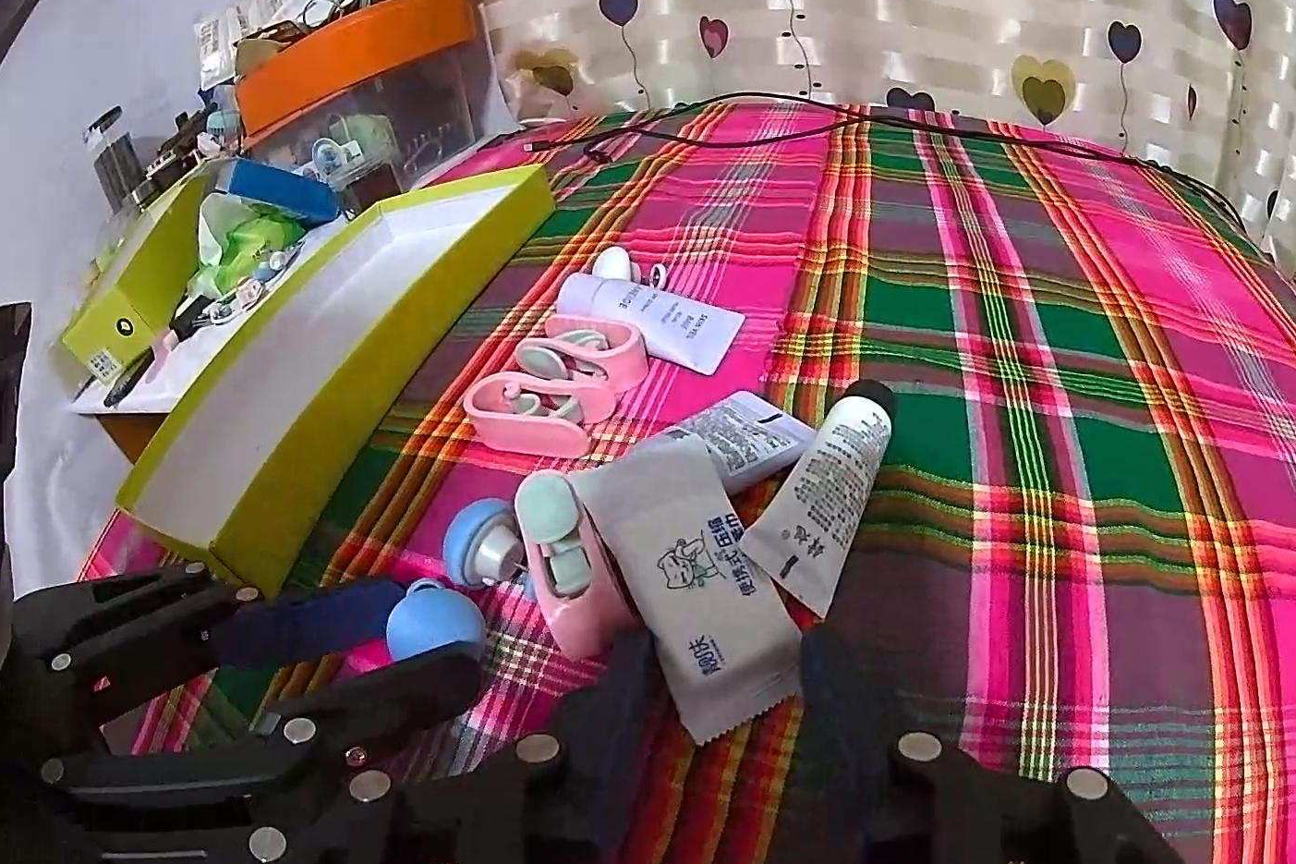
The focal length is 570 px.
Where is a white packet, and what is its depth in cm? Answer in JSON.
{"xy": [659, 506], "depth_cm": 13.1}
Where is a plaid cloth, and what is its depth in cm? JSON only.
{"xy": [1146, 544], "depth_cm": 13.3}
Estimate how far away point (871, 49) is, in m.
0.40
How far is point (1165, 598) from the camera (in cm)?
12.2
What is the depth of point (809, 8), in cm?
38.4
